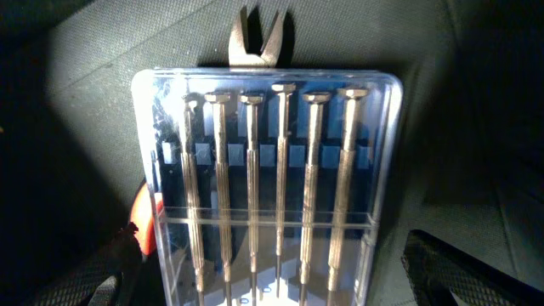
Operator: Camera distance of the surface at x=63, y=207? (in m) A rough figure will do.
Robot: 0.12 m.
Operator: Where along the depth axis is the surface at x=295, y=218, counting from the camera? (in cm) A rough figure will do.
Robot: 10 cm.
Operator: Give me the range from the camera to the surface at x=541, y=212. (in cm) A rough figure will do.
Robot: 11 cm.
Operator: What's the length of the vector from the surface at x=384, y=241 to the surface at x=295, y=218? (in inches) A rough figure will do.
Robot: 2 in.
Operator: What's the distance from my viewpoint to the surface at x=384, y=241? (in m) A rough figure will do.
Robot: 0.12 m.
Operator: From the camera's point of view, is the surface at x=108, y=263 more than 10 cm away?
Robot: No.
